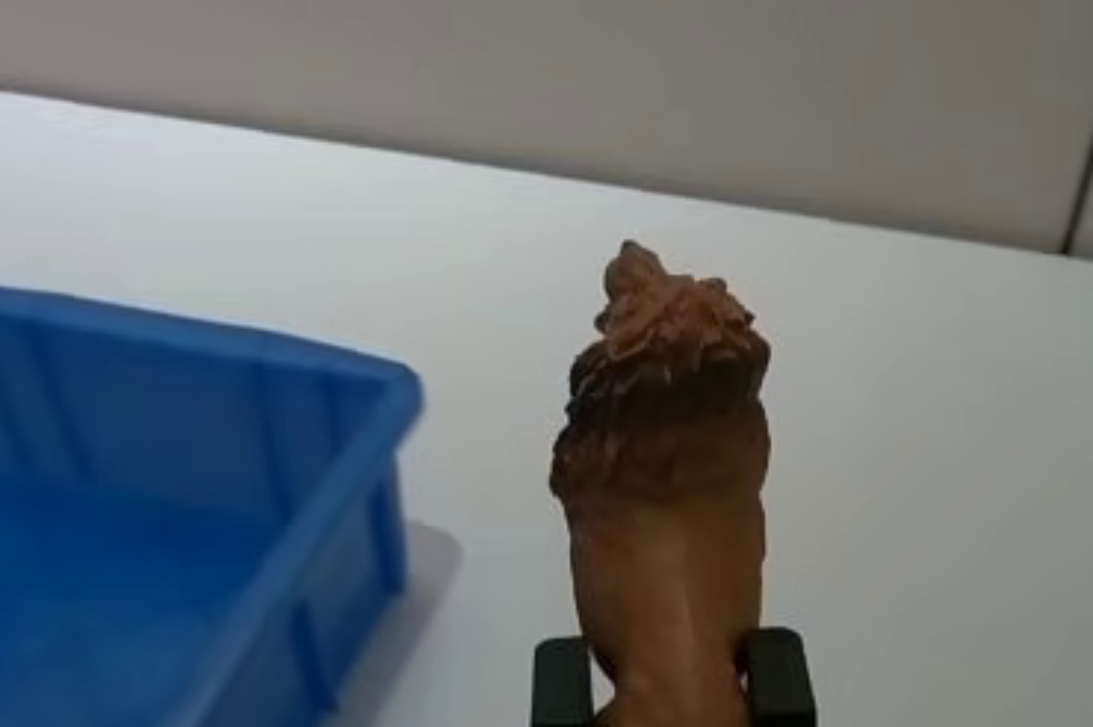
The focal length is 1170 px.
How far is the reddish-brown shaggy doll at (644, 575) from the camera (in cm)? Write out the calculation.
Physical span ≈ 2.8 cm
Edge pixels: (571, 573), (760, 579)
Apparent span = √((760 - 571)² + (579 - 573)²) = 189 px
Depth = focal length × physical span / apparent span = 1170 × 2.8 / 189 = 17.3 cm
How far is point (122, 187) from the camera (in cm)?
54.8
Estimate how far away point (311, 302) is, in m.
0.481
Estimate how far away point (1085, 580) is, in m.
0.374
